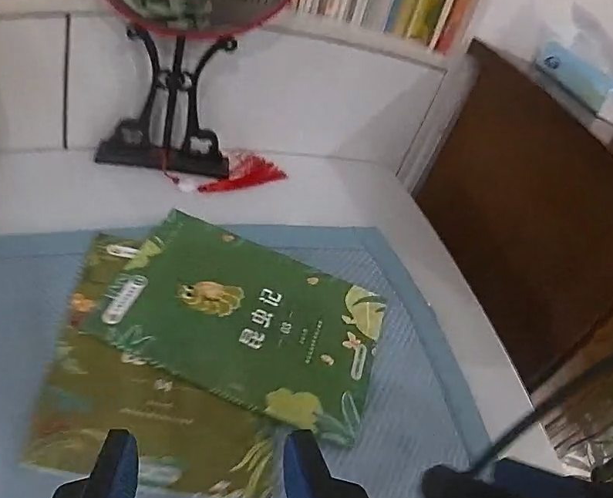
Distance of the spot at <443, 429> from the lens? Close to 376 millimetres.
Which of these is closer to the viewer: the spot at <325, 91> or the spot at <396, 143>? The spot at <325, 91> is in front.
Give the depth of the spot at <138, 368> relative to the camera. Close to 315 millimetres.
